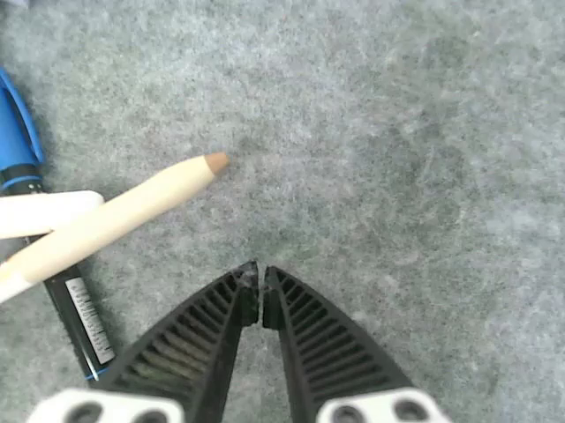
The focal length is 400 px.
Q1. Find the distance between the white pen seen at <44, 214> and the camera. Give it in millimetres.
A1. 120 millimetres.

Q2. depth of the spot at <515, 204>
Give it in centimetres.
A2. 14.1 centimetres.

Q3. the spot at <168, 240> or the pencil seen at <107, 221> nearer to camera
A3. The pencil seen at <107, 221>.

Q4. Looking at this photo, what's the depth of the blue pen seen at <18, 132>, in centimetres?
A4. 12.9 centimetres.

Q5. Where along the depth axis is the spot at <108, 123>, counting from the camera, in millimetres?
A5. 140 millimetres.

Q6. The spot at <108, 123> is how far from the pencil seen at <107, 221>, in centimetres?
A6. 4.3 centimetres.

